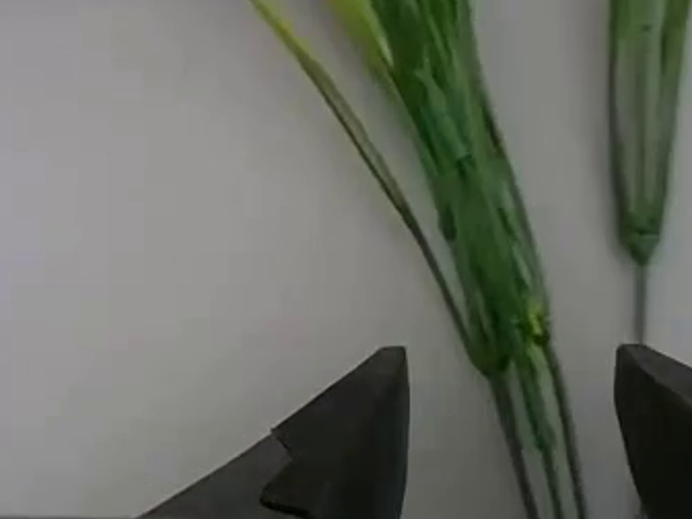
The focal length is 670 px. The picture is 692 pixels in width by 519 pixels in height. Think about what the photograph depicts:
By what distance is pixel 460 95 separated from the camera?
13.3cm

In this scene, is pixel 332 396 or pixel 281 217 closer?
pixel 332 396

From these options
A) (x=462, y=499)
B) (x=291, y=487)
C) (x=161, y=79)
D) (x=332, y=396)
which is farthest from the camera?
(x=161, y=79)

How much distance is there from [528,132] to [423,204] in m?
0.03

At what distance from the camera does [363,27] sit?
137 mm

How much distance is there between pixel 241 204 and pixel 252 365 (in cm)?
3.3

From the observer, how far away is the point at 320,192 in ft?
0.46

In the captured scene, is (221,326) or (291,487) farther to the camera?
(221,326)

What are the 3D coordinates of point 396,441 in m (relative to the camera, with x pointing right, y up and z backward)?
(0.007, -0.025, -0.091)

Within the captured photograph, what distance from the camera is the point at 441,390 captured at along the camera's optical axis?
0.13 metres

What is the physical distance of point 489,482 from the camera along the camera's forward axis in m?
0.13

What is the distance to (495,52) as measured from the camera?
142mm

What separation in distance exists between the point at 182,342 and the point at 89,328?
1.8 centimetres

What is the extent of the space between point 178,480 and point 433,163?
0.257 feet

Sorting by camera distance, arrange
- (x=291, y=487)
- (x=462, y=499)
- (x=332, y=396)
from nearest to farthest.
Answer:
1. (x=291, y=487)
2. (x=332, y=396)
3. (x=462, y=499)

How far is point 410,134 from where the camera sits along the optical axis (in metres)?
0.14

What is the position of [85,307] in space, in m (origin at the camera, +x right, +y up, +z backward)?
(-0.050, -0.010, -0.140)

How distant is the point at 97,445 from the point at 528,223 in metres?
0.10

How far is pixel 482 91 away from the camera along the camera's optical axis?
13.9cm

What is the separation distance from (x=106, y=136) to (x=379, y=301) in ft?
0.22

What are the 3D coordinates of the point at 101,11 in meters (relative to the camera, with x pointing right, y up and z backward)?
(-0.052, 0.053, -0.152)

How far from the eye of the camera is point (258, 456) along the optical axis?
70 millimetres

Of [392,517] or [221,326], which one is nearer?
[392,517]
